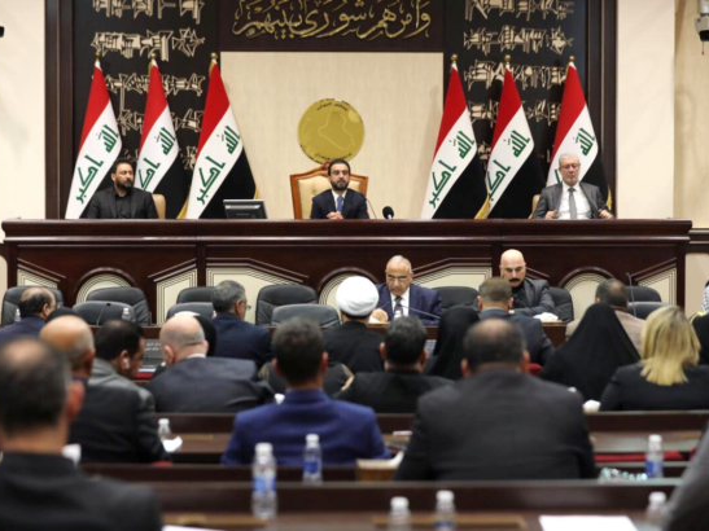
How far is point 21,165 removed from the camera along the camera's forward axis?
1000cm

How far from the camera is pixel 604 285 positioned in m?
5.53

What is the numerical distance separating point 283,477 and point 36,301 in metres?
2.81

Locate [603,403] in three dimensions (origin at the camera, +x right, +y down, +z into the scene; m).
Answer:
(1.00, 0.56, 4.24)

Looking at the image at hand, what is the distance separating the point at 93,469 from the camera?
112 inches

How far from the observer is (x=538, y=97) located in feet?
35.2

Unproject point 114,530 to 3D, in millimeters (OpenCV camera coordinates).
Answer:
(-411, 455, 1796)

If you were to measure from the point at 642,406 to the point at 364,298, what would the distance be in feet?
4.94

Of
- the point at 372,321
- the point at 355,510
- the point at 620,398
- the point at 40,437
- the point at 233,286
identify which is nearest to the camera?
the point at 40,437

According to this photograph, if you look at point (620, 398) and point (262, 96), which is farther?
point (262, 96)

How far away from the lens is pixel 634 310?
22.8 ft

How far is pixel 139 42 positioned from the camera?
10531 mm

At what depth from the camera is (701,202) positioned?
428 inches

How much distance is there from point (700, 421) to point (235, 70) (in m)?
7.75

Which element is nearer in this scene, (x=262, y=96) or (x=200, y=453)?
(x=200, y=453)

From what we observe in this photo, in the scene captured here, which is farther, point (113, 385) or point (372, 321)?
point (372, 321)

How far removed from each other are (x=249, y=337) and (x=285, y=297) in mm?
2488

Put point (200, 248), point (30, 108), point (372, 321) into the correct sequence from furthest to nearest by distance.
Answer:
point (30, 108), point (200, 248), point (372, 321)

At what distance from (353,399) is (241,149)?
21.0 feet

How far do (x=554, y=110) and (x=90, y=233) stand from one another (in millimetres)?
4952

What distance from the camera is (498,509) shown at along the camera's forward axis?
2.52 m

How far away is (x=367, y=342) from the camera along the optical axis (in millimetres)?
4958

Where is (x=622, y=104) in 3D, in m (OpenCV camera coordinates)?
(2.63, -1.58, 10.30)
